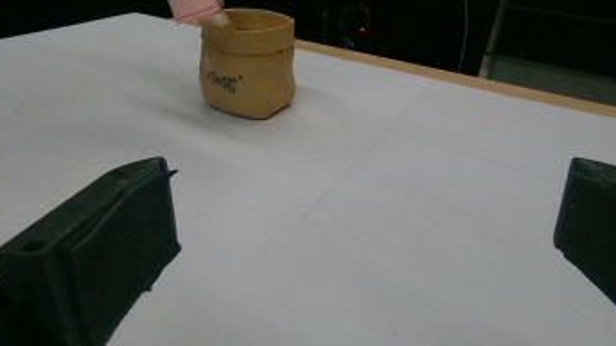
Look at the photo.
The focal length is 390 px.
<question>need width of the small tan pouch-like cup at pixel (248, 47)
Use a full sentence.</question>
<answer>The physical width of the small tan pouch-like cup at pixel (248, 47) comes out to 7.7 centimeters.</answer>
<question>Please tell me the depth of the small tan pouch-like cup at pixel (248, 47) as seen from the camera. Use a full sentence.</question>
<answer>The small tan pouch-like cup at pixel (248, 47) lies at roughly 30.0 centimeters from the camera.</answer>
